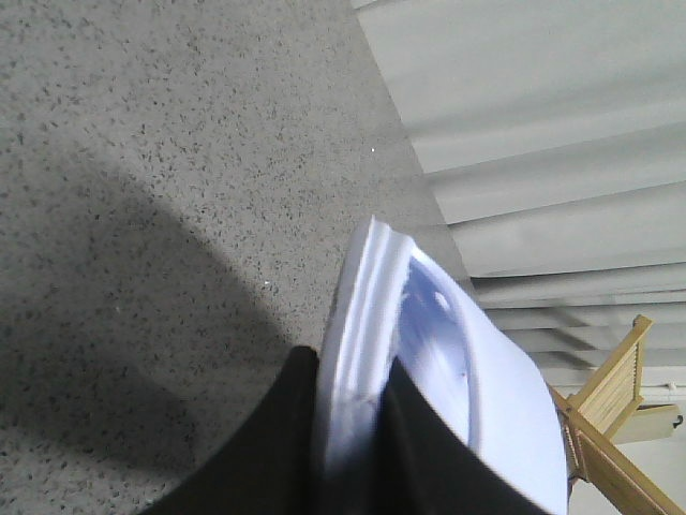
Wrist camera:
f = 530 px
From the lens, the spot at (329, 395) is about nine centimetres away.
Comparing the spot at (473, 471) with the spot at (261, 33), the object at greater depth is the spot at (261, 33).
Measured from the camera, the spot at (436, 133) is sixty-four centimetres away.
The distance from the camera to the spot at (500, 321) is one hundred twelve centimetres.
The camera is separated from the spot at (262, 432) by eight centimetres.
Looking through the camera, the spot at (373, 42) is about fifty-three centimetres away.
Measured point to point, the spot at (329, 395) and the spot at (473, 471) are three centimetres apart.
